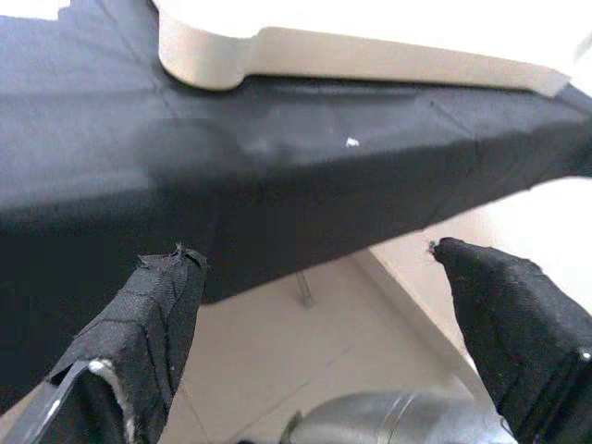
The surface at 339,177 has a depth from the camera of nine inches.
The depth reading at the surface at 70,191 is six inches.
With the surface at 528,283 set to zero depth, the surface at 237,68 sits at seven inches.
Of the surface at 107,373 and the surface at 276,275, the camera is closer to the surface at 107,373.
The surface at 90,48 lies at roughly nine inches from the camera.
